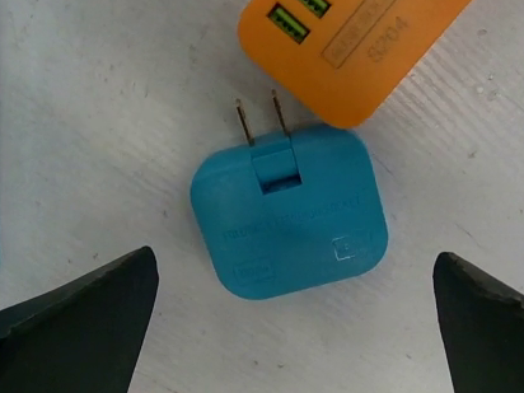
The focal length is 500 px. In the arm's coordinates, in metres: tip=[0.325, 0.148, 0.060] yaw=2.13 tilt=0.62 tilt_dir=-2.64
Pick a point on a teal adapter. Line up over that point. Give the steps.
Teal adapter: at (286, 205)
Going straight down, the gripper lands at: (293, 230)
Error right in the image: about -0.003 m
Error up in the image: about 0.010 m
Image right, in the arm's axes = (cos(yaw), sin(yaw)) = (cos(2.13), sin(2.13)) = (-0.531, 0.848)
Image up, in the arm's axes = (-sin(yaw), cos(yaw)) = (-0.848, -0.531)
Move = error right * image right + error up * image up = -0.003 * (-0.531, 0.848) + 0.010 * (-0.848, -0.531) = (-0.007, -0.008) m
New position = tip + move = (0.325, 0.148) + (-0.007, -0.008) = (0.318, 0.140) m
Length of the move = sqrt((-0.007)^2 + (-0.008)^2) = 0.011 m
Lined up already (within 0.02 m)? 0.011 < 0.02, so yes
